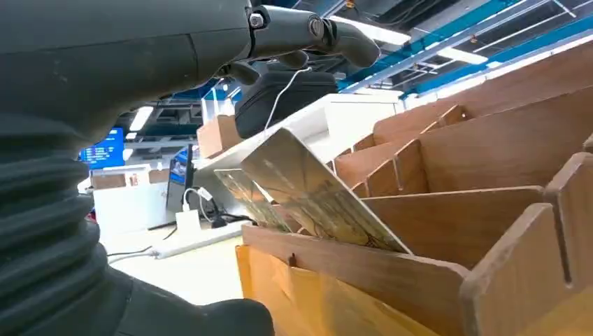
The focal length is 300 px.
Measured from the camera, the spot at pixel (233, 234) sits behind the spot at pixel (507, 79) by 48.7 cm.
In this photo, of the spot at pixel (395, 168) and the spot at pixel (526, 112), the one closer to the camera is the spot at pixel (526, 112).
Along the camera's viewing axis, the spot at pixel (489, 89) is 20.5 cm out.
